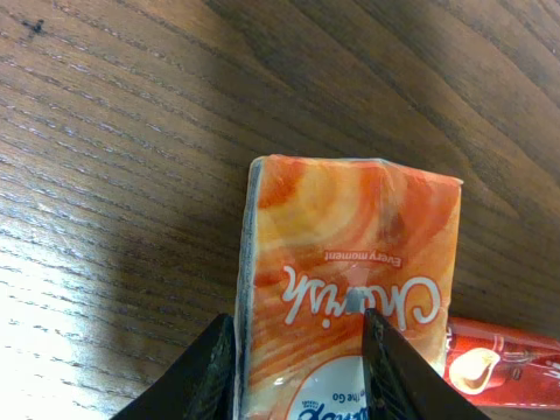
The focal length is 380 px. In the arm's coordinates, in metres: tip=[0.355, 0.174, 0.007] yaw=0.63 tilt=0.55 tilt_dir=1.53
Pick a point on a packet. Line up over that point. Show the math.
Packet: pixel (350, 219)
Spot straight below the gripper: (290, 347)
Gap right in the picture ~ 0.011 m
Gap up in the picture ~ 0.032 m
Picture right, in the arm's axes = (cos(yaw), sin(yaw)) = (cos(0.63), sin(0.63)) = (0.808, 0.589)
Picture up, in the arm's axes = (-sin(yaw), cos(yaw)) = (-0.589, 0.808)
Move = gap right * picture right + gap up * picture up = 0.011 * (0.808, 0.589) + 0.032 * (-0.589, 0.808) = (-0.010, 0.032) m
Goal = tip + move = (0.355, 0.174) + (-0.010, 0.032) = (0.345, 0.206) m
Length of the move = sqrt((-0.010)**2 + 0.032**2) = 0.034 m
Lined up before moving (within 0.02 m)? 0.034 >= 0.02, so no
